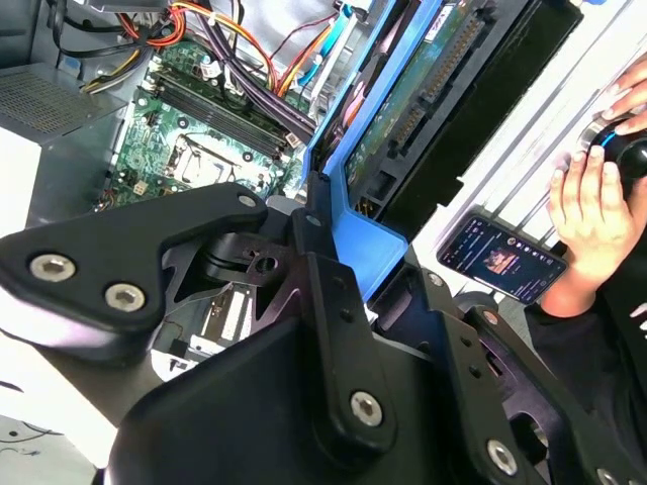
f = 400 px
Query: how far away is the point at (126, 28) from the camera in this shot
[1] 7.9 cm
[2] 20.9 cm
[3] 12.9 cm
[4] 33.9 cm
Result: 4
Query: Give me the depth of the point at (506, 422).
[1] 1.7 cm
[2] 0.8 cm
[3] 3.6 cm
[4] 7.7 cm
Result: 4
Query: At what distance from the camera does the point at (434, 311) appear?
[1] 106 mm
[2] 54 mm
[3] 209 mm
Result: 1
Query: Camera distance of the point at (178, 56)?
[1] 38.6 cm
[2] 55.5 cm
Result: 1
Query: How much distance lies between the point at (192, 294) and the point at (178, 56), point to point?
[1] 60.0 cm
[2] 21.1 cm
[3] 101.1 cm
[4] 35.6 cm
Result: 4
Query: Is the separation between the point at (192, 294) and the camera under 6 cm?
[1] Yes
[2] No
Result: 2
